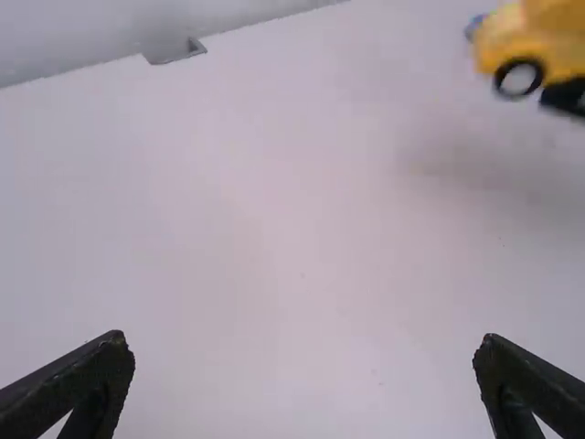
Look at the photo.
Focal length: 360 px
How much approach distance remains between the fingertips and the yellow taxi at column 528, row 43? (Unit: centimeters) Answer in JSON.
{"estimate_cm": 16.4}
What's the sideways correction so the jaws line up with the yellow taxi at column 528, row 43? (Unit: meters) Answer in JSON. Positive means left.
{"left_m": -0.134}
